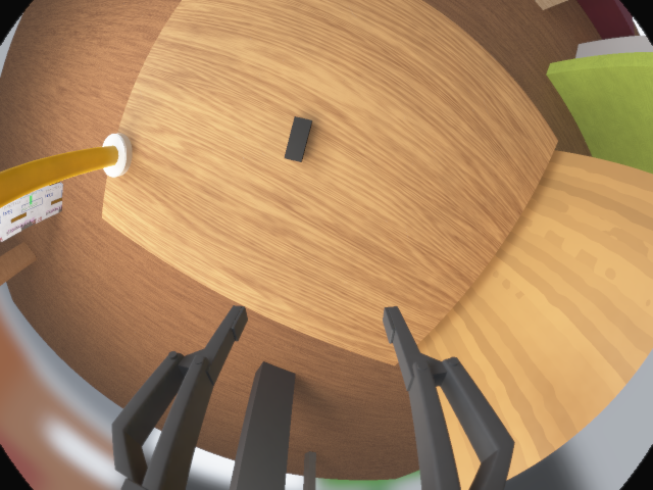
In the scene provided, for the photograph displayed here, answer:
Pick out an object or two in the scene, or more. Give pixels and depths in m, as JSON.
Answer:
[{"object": "block", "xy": [298, 139], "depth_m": 0.329}]

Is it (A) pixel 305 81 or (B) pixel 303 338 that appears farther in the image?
(B) pixel 303 338

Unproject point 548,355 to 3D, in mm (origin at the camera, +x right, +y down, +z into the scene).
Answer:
(381, 190, 248)

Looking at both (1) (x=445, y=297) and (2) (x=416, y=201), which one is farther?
(1) (x=445, y=297)

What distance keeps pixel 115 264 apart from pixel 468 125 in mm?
1837

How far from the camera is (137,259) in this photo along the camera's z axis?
110.2 cm

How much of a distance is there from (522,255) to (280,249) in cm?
51.7

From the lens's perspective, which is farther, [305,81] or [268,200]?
[268,200]

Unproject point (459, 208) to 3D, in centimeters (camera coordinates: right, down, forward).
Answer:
(24.6, -6.7, 38.9)

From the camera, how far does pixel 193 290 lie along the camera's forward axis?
1177 millimetres

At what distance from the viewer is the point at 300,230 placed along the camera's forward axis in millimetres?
403

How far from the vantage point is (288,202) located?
0.38 meters

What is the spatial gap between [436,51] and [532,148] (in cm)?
27.9

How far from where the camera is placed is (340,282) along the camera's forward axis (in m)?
0.44

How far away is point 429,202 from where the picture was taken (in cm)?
38.5

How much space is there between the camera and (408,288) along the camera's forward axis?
45.3 centimetres

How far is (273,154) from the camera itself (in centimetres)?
35.3

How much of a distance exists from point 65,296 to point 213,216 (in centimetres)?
256.0
